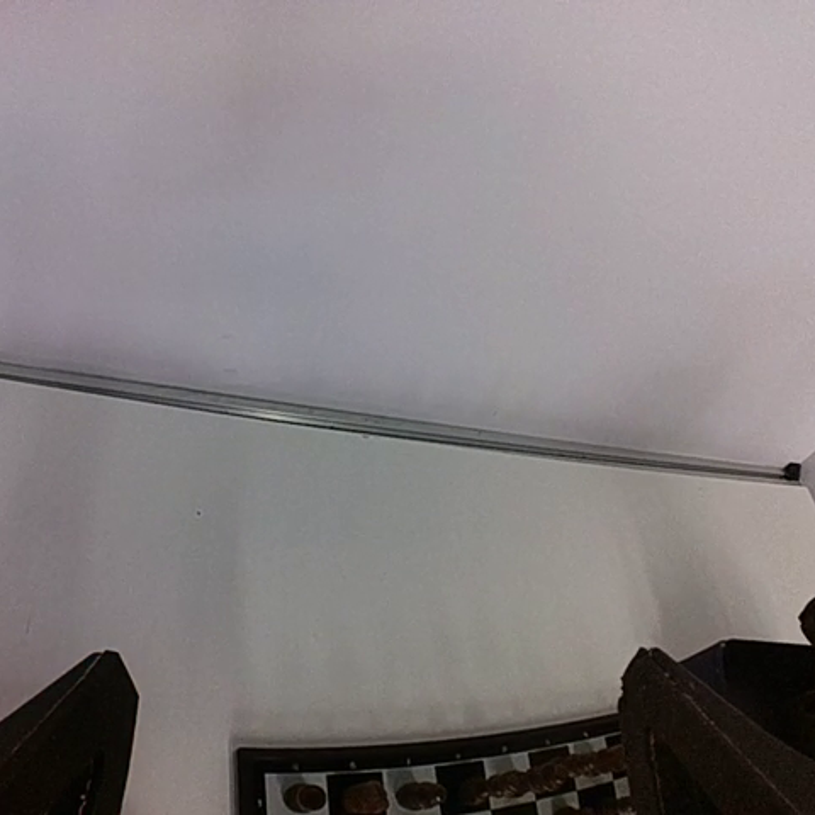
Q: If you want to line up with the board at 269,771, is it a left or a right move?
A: Left.
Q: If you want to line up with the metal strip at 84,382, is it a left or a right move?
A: Left.
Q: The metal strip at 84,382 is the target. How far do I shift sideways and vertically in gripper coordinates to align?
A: 22.1 centimeters to the left, 7.2 centimeters down.
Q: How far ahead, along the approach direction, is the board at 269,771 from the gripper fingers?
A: 8.6 centimeters.
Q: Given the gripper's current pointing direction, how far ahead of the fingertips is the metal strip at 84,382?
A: 30.3 centimeters.
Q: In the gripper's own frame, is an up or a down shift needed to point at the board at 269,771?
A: Down.
